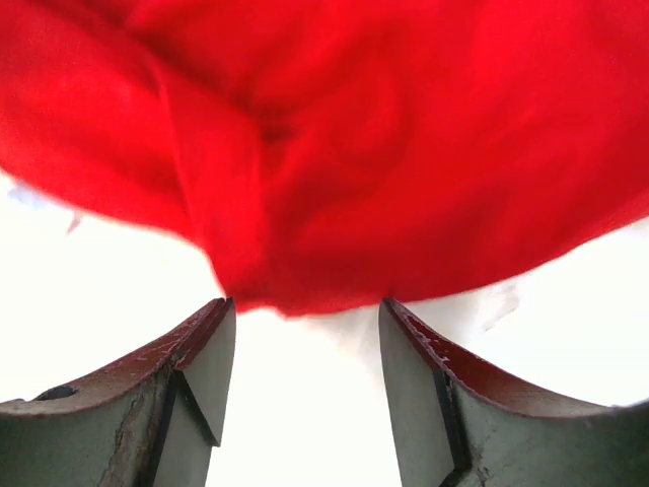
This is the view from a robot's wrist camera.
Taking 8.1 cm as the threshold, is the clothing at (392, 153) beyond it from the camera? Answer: Yes.
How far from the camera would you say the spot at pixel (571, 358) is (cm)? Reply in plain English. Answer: About 15.5 cm from the camera.
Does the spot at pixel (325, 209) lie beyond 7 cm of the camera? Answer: Yes.
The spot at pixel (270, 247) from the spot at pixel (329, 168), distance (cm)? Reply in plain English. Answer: 3.6 cm or so.
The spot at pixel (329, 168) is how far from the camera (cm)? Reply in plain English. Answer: Approximately 16.0 cm.
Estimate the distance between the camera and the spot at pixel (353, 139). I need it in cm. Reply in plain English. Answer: Approximately 15.7 cm.
